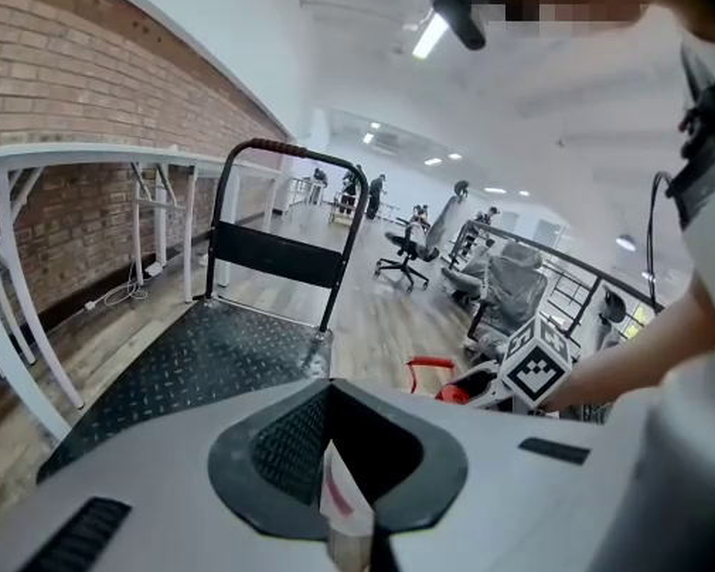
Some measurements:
(1) Which sits closer to the camera, the spot at (397, 299) or the spot at (244, 290), in this frame?
Solution: spot at (244, 290)
(2) which of the spot at (208, 190) and the spot at (207, 332) does the camera see from farther away
Solution: spot at (208, 190)
(3) how about the cart @ (196, 358), is it farther than 0.2 metres from the camera
(Y/N)
Solution: Y
